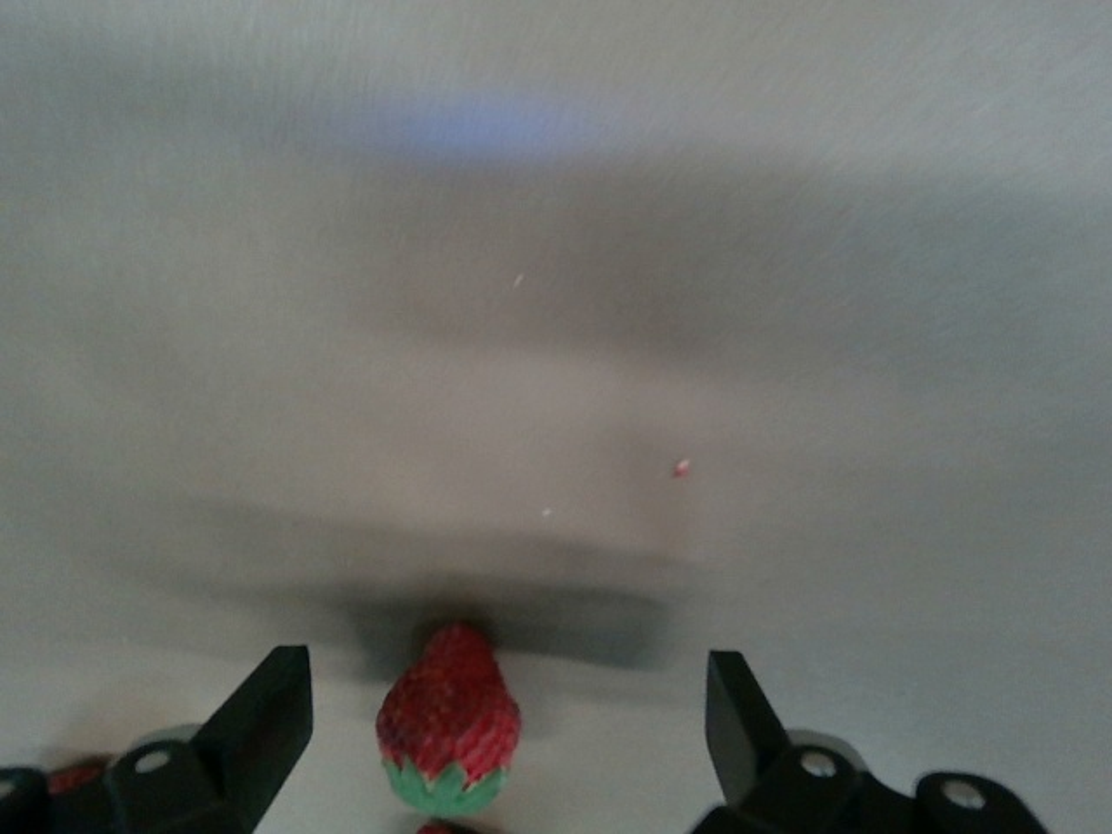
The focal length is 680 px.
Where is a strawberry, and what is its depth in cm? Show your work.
Pixel: (449, 716)
Edges: (381, 755), (512, 695)
Span in the image = √((512 - 381)² + (755 - 695)²) = 144 px
Physical span ≈ 3.1 cm
Depth = focal length · physical span / span in the image = 680 · 3.1 / 144 = 14.6 cm
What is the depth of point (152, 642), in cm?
16.3
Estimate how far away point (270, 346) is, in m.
0.132
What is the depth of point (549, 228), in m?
0.122
